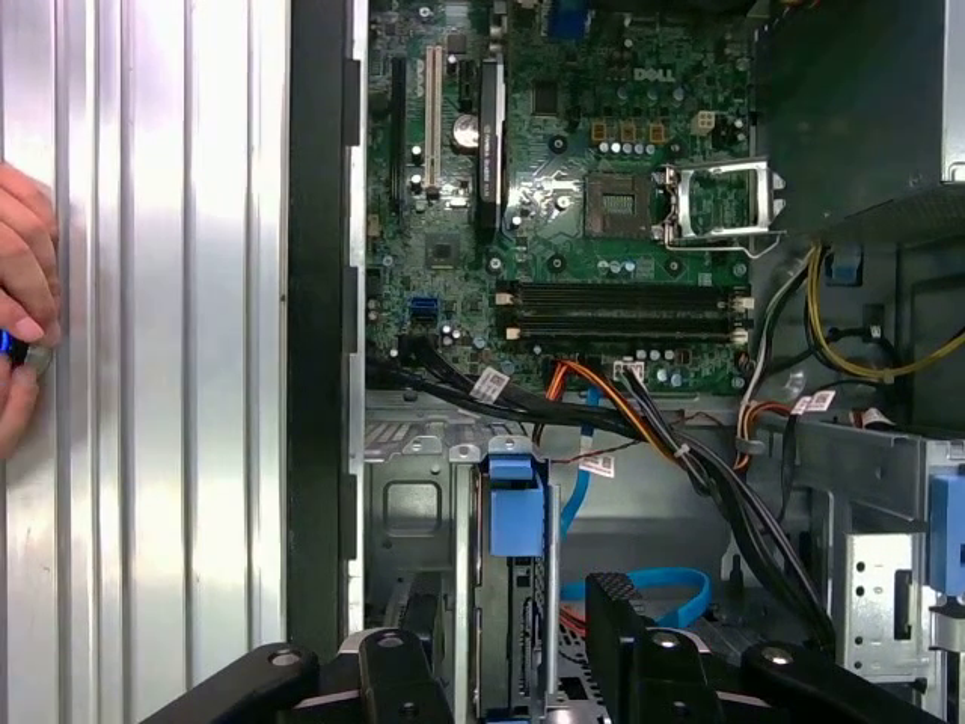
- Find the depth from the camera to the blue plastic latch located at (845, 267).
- approx. 0.397 meters
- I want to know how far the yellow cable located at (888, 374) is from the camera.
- approx. 0.340 meters
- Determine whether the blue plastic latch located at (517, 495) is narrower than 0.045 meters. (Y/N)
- Y
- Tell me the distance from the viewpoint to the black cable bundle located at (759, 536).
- approx. 0.288 meters
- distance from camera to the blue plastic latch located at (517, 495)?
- approx. 0.236 meters
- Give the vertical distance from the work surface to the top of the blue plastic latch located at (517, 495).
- approx. 0.163 meters
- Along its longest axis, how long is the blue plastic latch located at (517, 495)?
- approx. 0.040 meters
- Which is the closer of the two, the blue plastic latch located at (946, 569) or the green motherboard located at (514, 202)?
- the blue plastic latch
